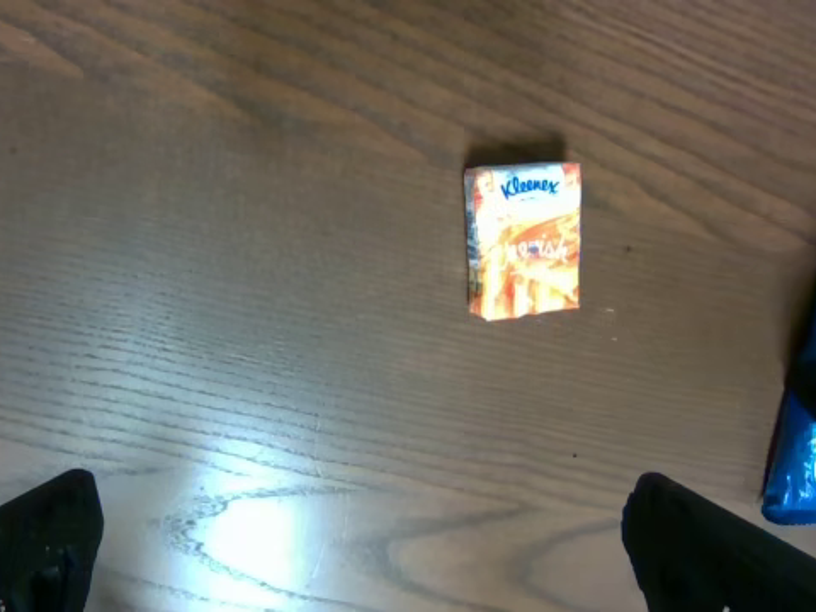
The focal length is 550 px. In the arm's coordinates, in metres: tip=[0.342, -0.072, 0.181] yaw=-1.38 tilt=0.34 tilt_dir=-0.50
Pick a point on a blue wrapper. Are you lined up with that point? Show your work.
Blue wrapper: at (815, 493)
Where the gripper would land: (275, 300)
Gap right in the image: about 0.342 m
Gap up in the image: about -0.133 m
Image right, in the arm's axes = (cos(yaw), sin(yaw)) = (cos(-1.38), sin(-1.38)) = (0.190, -0.982)
Image up, in the arm's axes = (-sin(yaw), cos(yaw)) = (0.982, 0.190)
Move = gap right * image right + gap up * image up = 0.342 * (0.190, -0.982) + (-0.133) * (0.982, 0.190) = (-0.066, -0.361) m
New position = tip + move = (0.342, -0.072) + (-0.066, -0.361) = (0.276, -0.433) m
Length of the move = sqrt((-0.066)^2 + (-0.361)^2) = 0.367 m
Lined up (within 0.02 m)? 0.367 >= 0.02, so no
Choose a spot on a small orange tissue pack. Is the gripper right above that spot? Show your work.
Small orange tissue pack: at (522, 198)
Where the gripper would land: (275, 300)
Gap right in the image: about 0.115 m
Gap up in the image: about 0.051 m
Image right, in the arm's axes = (cos(yaw), sin(yaw)) = (cos(-1.38), sin(-1.38)) = (0.190, -0.982)
Image up, in the arm's axes = (-sin(yaw), cos(yaw)) = (0.982, 0.190)
Move = gap right * image right + gap up * image up = 0.115 * (0.190, -0.982) + 0.051 * (0.982, 0.190) = (0.072, -0.103) m
New position = tip + move = (0.342, -0.072) + (0.072, -0.103) = (0.414, -0.175) m
Length of the move = sqrt(0.072^2 + (-0.103)^2) = 0.126 m
Lined up (within 0.02 m)? 0.126 >= 0.02, so no
